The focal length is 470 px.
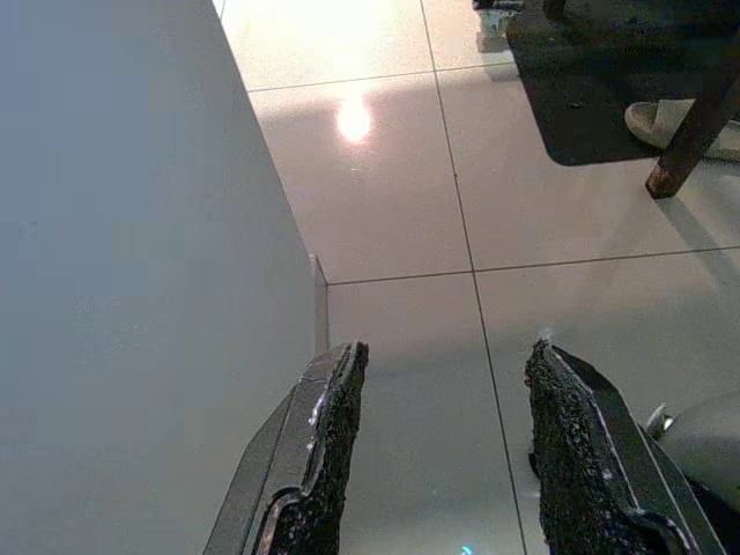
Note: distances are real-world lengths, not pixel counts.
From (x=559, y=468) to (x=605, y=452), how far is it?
1.5cm

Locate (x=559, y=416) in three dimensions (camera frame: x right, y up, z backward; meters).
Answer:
(0.034, -0.027, -0.088)

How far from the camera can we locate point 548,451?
0.302 ft

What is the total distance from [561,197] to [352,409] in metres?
0.957

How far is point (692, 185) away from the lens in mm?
949

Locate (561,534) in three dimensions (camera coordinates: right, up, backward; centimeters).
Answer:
(3.2, -4.5, -8.1)

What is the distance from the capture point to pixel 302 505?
6.8 centimetres

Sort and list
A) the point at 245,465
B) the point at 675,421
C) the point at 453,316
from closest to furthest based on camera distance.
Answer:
the point at 245,465 < the point at 675,421 < the point at 453,316

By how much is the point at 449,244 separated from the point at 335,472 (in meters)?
0.853

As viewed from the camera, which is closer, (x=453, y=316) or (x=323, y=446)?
(x=323, y=446)

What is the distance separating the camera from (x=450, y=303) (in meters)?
0.868

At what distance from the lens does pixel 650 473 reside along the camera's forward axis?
0.228 feet

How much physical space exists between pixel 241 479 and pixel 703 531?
2.54 inches

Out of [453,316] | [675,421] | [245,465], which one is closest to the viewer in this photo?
[245,465]

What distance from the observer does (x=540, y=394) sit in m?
0.100

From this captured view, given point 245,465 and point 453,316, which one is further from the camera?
point 453,316

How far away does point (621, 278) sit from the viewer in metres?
0.867

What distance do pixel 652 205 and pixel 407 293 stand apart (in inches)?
20.52

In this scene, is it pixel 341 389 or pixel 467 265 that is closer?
pixel 341 389

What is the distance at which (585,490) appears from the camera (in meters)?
0.074

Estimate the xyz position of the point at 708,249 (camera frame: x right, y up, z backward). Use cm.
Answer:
(62.5, 4.9, -88.1)

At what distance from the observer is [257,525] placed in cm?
6.4

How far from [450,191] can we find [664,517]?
947 millimetres
